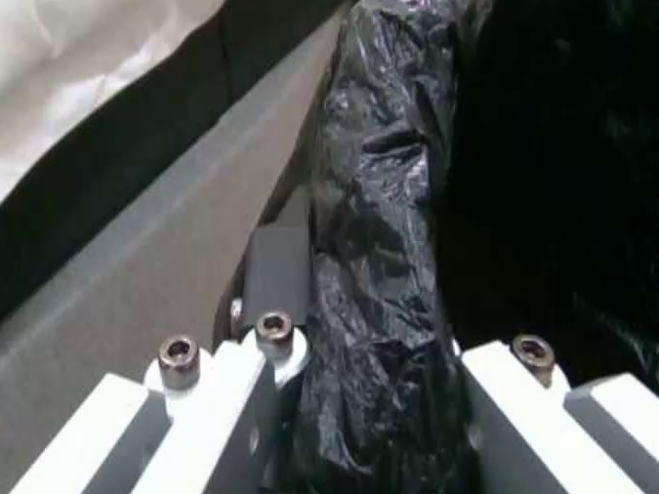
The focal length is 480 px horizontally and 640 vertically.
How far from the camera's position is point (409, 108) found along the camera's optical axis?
0.367 ft

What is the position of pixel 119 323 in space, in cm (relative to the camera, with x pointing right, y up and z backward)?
(-17.0, -4.7, -37.4)

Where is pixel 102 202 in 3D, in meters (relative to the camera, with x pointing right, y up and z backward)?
(-0.182, 0.027, -0.368)

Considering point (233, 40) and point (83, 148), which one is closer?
point (83, 148)

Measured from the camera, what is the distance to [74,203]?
0.341 meters

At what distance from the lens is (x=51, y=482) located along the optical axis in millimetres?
68

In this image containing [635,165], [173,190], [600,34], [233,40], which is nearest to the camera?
[600,34]

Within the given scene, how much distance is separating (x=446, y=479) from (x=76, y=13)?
30.0 cm

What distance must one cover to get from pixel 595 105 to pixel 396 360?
5.37 inches

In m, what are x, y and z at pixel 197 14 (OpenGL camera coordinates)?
(-0.116, 0.153, -0.402)

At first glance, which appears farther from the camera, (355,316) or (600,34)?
(600,34)

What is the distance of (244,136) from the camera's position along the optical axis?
0.510m

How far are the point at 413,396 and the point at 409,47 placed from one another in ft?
0.207

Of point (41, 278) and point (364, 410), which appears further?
point (41, 278)

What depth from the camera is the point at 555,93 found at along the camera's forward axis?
0.180 metres

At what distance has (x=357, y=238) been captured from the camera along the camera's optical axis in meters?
0.103

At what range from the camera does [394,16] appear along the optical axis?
0.120 metres

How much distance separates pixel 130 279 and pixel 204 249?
0.095 metres

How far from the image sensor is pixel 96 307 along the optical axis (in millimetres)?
351

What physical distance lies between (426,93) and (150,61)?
0.307 meters

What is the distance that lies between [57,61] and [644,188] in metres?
0.316

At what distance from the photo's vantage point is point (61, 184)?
328 millimetres

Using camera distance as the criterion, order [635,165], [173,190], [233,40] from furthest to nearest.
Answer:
1. [233,40]
2. [173,190]
3. [635,165]
